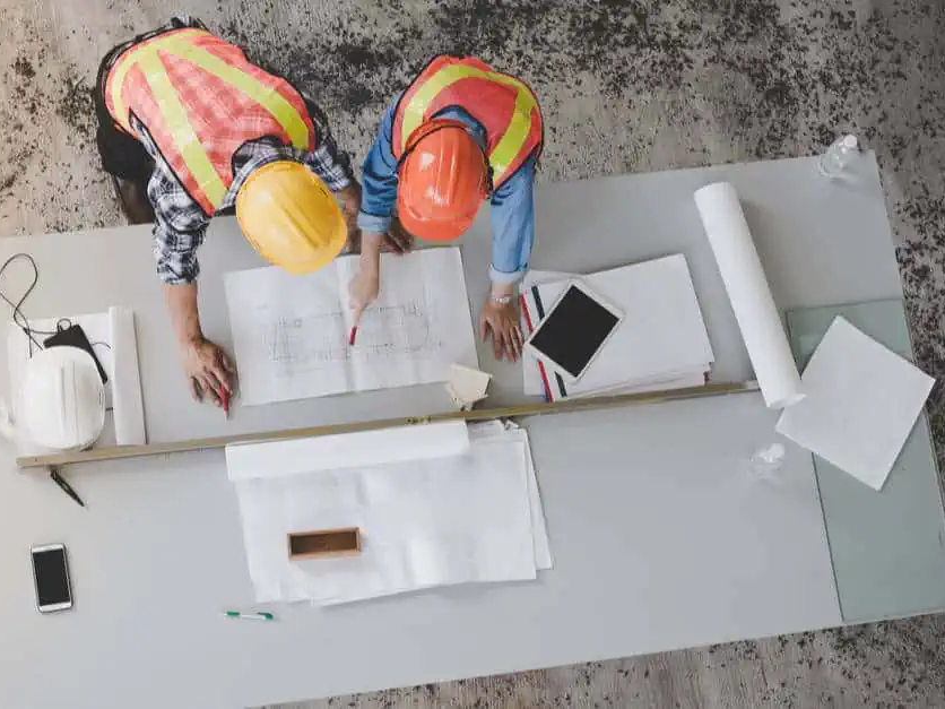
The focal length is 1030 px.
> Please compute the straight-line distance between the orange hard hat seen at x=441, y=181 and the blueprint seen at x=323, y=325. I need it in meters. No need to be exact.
0.71 m
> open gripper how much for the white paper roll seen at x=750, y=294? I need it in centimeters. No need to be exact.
Probably around 10 cm.
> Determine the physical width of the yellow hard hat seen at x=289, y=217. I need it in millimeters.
Just about 243 mm.
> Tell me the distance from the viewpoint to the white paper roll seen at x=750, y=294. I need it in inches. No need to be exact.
Roughly 105 in.
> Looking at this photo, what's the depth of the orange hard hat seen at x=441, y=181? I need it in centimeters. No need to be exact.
It's roughly 214 cm from the lens.
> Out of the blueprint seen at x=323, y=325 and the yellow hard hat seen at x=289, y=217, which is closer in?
The yellow hard hat is in front.
